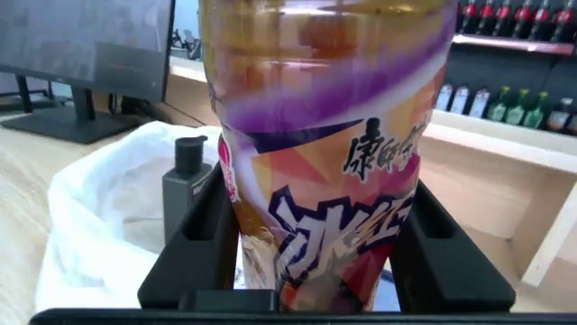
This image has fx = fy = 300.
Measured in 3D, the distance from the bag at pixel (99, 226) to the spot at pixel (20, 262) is 11 centimeters.
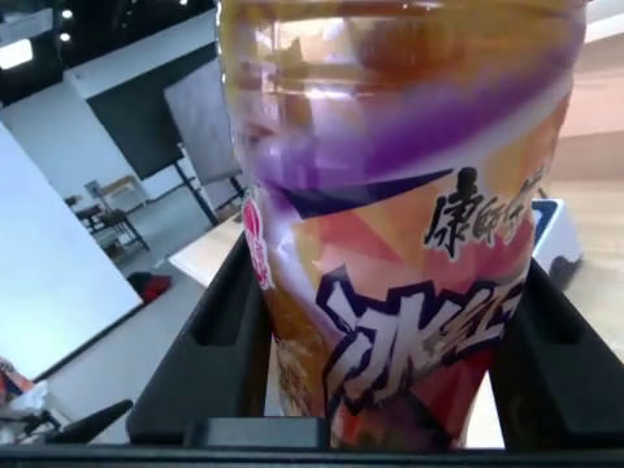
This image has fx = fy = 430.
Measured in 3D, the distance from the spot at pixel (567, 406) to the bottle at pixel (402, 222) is 4 centimeters.
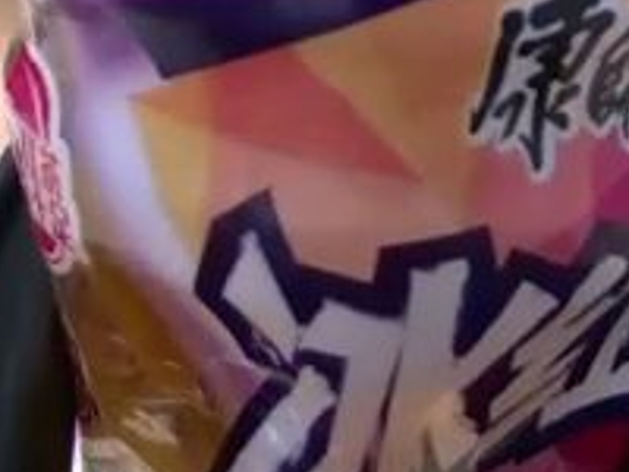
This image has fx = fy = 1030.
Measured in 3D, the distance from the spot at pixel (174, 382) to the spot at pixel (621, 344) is 3 centimeters.
